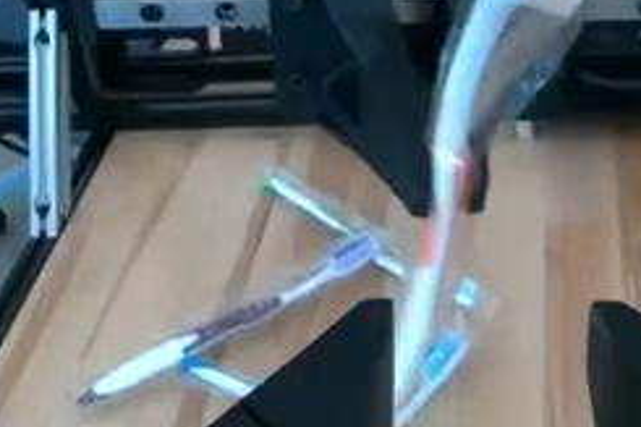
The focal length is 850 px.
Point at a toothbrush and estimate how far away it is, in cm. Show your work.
Pixel: (354, 250)
Edges: (83, 405), (377, 240)
Span in the image = √((377 − 83)² + (405 − 240)²) = 337 px
Physical span ≈ 18.9 cm
Distance from the camera = focal length × physical span / span in the image = 850 × 18.9 / 337 = 47.7 cm
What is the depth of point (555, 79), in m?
0.571
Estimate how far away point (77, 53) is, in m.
0.603
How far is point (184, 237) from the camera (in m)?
0.551
